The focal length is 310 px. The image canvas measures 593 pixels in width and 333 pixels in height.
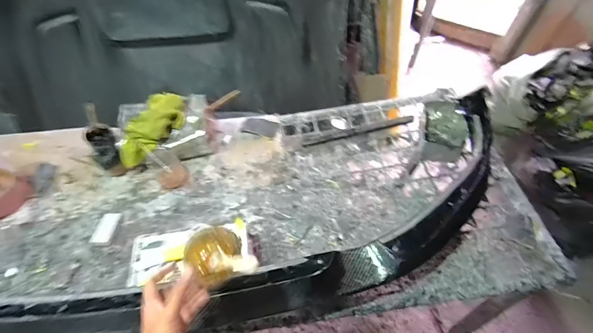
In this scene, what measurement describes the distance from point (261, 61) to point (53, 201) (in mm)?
1139

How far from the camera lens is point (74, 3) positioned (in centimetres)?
139.3

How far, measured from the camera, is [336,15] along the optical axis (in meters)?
1.452

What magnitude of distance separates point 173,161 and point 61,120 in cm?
120.0

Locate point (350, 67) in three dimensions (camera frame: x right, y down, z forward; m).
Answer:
(0.326, -0.599, 1.859)

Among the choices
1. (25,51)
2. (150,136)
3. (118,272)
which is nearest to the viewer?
(118,272)

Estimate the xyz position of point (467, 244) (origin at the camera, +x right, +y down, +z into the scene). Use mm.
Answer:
(401, 183, 722)

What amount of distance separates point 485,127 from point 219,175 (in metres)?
0.732

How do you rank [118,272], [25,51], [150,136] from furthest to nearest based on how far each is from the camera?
[25,51] → [150,136] → [118,272]

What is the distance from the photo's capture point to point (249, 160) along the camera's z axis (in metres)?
0.936

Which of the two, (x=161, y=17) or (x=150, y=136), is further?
(x=161, y=17)

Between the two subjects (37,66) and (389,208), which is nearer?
(389,208)

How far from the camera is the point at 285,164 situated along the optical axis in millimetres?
931

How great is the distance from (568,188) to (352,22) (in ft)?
4.422

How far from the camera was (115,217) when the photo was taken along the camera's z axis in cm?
82.0

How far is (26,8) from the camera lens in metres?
1.350

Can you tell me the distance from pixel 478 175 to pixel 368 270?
352 millimetres

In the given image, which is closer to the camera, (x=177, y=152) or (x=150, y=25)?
(x=177, y=152)

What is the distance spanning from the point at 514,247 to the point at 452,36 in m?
2.306

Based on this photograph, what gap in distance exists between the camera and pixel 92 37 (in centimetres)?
149.4

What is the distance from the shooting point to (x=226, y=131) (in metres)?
0.994

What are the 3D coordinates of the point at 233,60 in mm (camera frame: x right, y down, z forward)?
(-339, -572, 1665)

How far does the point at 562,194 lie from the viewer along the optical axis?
142.4cm
